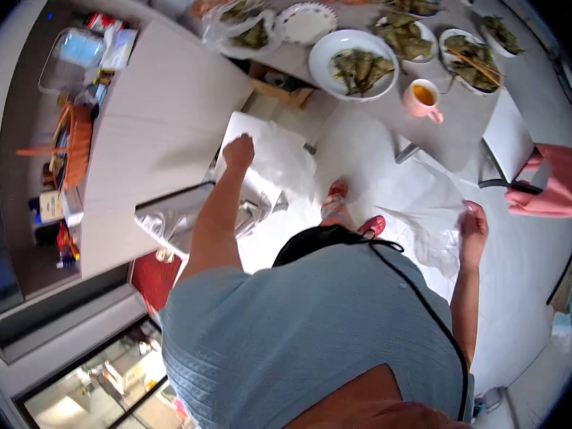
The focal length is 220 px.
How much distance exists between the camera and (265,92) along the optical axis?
1.167 metres

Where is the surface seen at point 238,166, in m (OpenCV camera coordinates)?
(-0.113, -0.116, 0.516)

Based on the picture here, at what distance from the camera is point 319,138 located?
1284mm

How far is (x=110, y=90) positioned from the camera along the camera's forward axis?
502 millimetres

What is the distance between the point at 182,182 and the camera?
45.51 inches

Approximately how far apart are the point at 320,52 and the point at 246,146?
37.3 centimetres

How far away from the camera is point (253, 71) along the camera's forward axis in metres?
1.053

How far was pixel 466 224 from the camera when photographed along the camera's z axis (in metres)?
0.334

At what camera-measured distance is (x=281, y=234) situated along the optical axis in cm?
133.0

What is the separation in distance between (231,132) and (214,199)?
621 millimetres

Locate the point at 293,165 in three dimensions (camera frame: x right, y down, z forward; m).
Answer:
(0.025, -0.154, 0.692)

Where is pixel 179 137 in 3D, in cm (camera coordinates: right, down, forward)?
(-56.0, -41.3, 102.9)

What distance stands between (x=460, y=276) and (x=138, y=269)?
2912mm

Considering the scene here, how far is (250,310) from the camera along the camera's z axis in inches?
8.07

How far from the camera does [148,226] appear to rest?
59.6 cm

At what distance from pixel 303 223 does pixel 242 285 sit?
1.117 m
